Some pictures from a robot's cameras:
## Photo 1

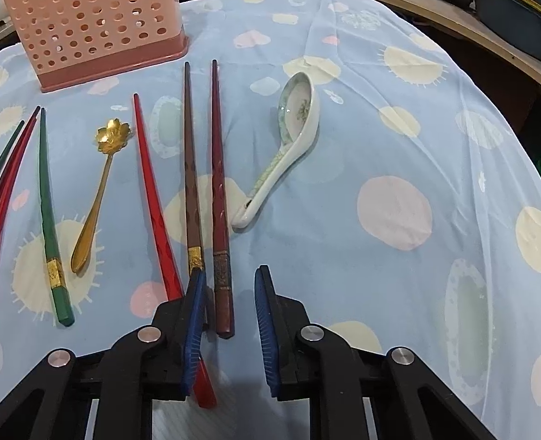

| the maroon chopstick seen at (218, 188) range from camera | 16.4 cm |
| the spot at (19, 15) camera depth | 16.8 cm |
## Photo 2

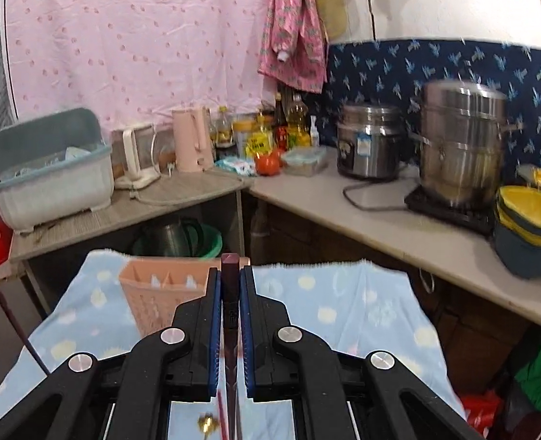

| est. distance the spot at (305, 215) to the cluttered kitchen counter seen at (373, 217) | 19.3 cm |
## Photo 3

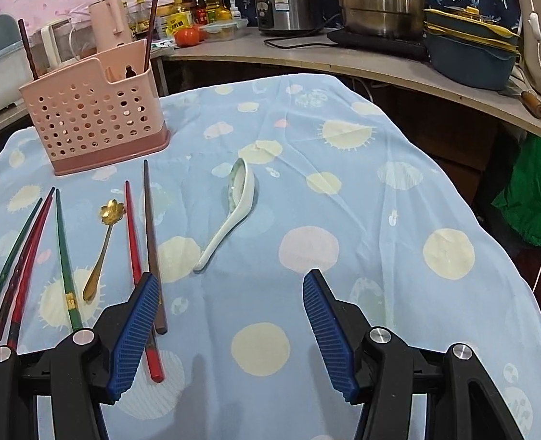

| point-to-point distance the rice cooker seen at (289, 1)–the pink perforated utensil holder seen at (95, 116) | 82.2 cm |
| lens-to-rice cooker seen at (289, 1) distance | 79.8 cm |
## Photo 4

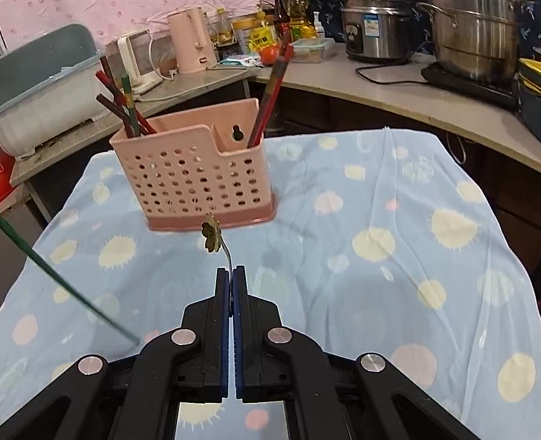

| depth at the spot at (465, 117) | 50.8 cm |
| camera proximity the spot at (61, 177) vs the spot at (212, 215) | the spot at (212, 215) |
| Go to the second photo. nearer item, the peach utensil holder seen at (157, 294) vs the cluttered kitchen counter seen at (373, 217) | the peach utensil holder |
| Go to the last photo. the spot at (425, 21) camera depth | 85.4 cm |
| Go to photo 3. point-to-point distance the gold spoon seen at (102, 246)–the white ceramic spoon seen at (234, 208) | 12.8 cm |
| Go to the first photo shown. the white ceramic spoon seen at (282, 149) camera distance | 18.3 cm |
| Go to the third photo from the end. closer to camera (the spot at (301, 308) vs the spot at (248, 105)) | the spot at (301, 308) |
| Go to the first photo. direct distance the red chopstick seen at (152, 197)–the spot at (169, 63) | 17.7 cm |
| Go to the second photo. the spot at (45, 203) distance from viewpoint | 67.1 cm |
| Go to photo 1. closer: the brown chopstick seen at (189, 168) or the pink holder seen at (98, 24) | the brown chopstick |
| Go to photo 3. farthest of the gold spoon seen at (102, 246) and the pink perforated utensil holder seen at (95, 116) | the pink perforated utensil holder |
